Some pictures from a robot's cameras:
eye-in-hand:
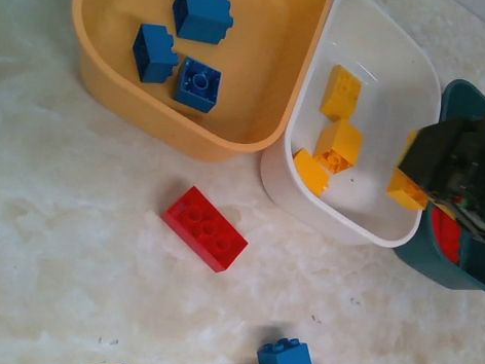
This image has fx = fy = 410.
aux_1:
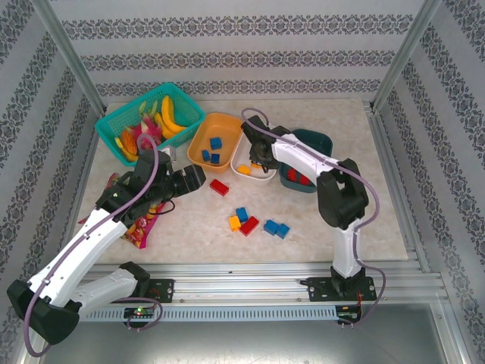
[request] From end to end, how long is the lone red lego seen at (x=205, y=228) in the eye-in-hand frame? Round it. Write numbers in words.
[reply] six centimetres
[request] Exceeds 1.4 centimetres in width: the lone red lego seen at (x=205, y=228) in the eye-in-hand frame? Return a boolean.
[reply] true
